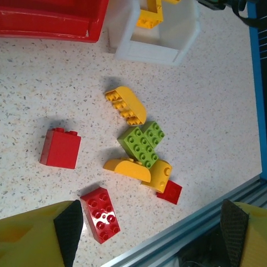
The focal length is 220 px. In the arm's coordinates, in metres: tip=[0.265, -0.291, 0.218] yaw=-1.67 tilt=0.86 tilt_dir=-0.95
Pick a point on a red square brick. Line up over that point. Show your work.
Red square brick: pixel (60, 147)
Where the gripper would land: (36, 169)
Offset right in the image ≈ 0.016 m
Offset up in the image ≈ 0.027 m
Image right, in the arm's axes = (cos(yaw), sin(yaw)) = (cos(-1.67), sin(-1.67)) = (-0.099, -0.995)
Image up, in the arm's axes = (-sin(yaw), cos(yaw)) = (0.995, -0.099)
Move = offset right × image right + offset up × image up = 0.016 × (-0.099, -0.995) + 0.027 × (0.995, -0.099) = (0.025, -0.019) m
New position = tip + move = (0.265, -0.291) + (0.025, -0.019) = (0.290, -0.310) m
Length of the move = √(0.025² + (-0.019)²) = 0.031 m
Lined up before moving (within 0.02 m)? 0.031 ≥ 0.02, so no
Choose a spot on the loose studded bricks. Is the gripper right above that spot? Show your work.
Loose studded bricks: pixel (141, 144)
Where the gripper would land: (36, 169)
Offset right in the image ≈ 0.136 m
Offset up in the image ≈ 0.030 m
Image right, in the arm's axes = (cos(yaw), sin(yaw)) = (cos(-1.67), sin(-1.67)) = (-0.099, -0.995)
Image up, in the arm's axes = (-sin(yaw), cos(yaw)) = (0.995, -0.099)
Move = offset right × image right + offset up × image up = 0.136 × (-0.099, -0.995) + 0.030 × (0.995, -0.099) = (0.016, -0.138) m
New position = tip + move = (0.265, -0.291) + (0.016, -0.138) = (0.281, -0.429) m
Length of the move = √(0.016² + (-0.138)²) = 0.139 m
Lined up (within 0.02 m)? 0.139 ≥ 0.02, so no
